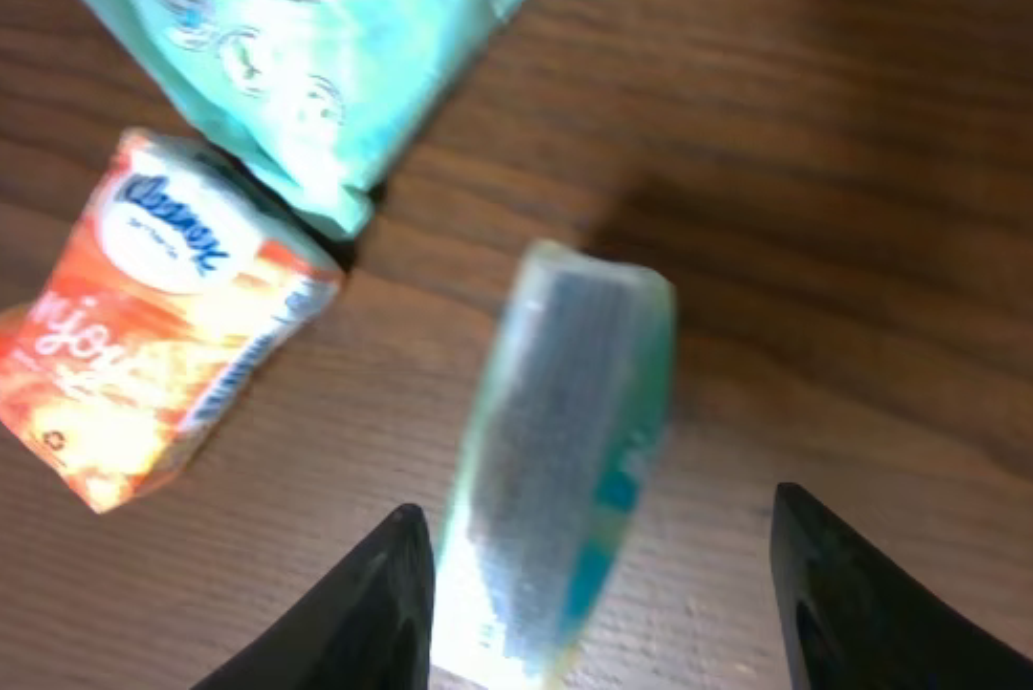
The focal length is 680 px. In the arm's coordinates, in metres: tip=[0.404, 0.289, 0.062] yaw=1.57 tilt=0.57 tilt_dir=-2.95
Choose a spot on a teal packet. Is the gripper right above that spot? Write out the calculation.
Teal packet: at (302, 36)
Where the gripper would land: (595, 534)
Error right in the picture ≈ -0.061 m
Error up in the picture ≈ 0.096 m
Picture right, in the arm's axes = (cos(yaw), sin(yaw)) = (cos(1.57), sin(1.57)) = (0.001, 1.000)
Picture up, in the arm's axes = (-sin(yaw), cos(yaw)) = (-1.000, 0.001)
Move = error right × picture right + error up × picture up = -0.061 × (0.001, 1.000) + 0.096 × (-1.000, 0.001) = (-0.096, -0.061) m
Target = tip + move = (0.404, 0.289) + (-0.096, -0.061) = (0.308, 0.228) m
Distance to move = √((-0.096)² + (-0.061)²) = 0.114 m
Lined up (within 0.02 m)? 0.114 ≥ 0.02, so no
